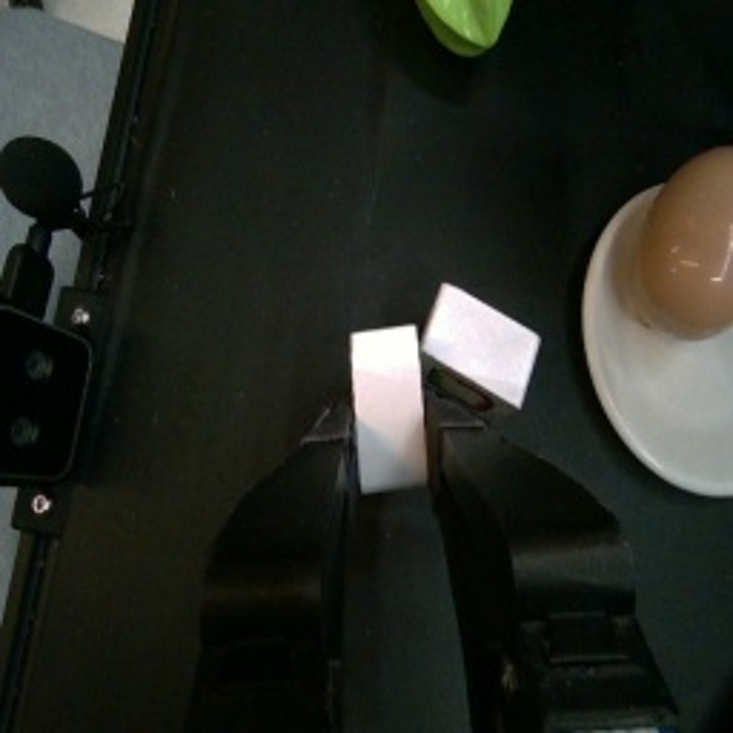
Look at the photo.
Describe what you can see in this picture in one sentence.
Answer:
My black gripper is positioned around a white block on a black surface, with another white block beside it, a brown egg on a white dish to the right, a shiny green object at the top and a black camera-like device on the left.
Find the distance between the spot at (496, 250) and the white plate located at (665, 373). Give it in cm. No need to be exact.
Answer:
approximately 9 cm
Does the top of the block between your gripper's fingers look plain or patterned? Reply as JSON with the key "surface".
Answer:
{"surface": "plain"}
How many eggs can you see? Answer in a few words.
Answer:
Just one egg.
